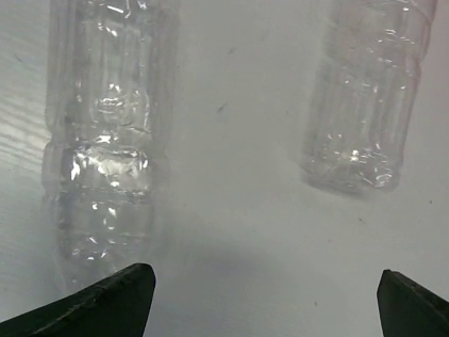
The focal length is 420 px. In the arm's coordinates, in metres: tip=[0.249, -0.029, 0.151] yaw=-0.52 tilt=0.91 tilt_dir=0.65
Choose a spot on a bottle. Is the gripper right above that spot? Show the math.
Bottle: pixel (383, 12)
Spot straight below the gripper: (175, 240)
Error right in the image: about 0.166 m
Error up in the image: about 0.178 m
Image right, in the arm's axes = (cos(yaw), sin(yaw)) = (cos(-0.52), sin(-0.52)) = (0.868, -0.497)
Image up, in the arm's axes = (-sin(yaw), cos(yaw)) = (0.497, 0.868)
Move = error right * image right + error up * image up = 0.166 * (0.868, -0.497) + 0.178 * (0.497, 0.868) = (0.233, 0.072) m
Goal = tip + move = (0.249, -0.029) + (0.233, 0.072) = (0.482, 0.043) m
Distance to move = sqrt(0.233^2 + 0.072^2) = 0.244 m
Lined up (within 0.02 m)? 0.244 >= 0.02, so no
